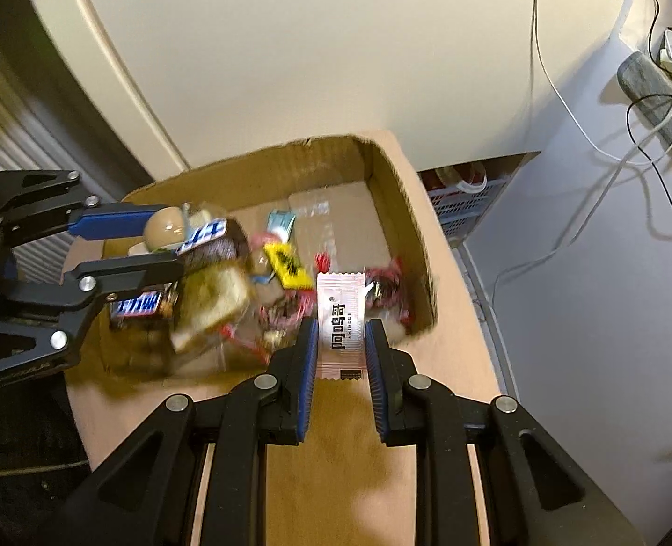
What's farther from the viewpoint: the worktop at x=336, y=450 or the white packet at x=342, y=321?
the worktop
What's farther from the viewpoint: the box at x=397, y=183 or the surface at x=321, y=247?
the surface at x=321, y=247
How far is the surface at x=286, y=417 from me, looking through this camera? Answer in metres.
approximately 0.070 metres
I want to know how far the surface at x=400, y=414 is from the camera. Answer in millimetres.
approximately 72 millimetres
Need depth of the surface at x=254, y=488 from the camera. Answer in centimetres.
approximately 4.6 centimetres
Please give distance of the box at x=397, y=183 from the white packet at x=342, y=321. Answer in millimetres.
approximately 123 millimetres
